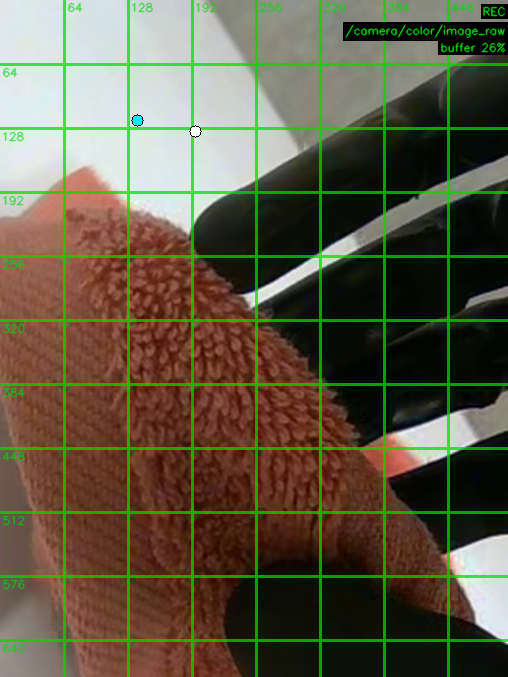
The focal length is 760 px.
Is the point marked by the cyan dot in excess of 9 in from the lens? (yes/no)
yes
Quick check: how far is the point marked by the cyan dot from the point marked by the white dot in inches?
2.7 in
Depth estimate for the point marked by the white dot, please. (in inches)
20.2 in
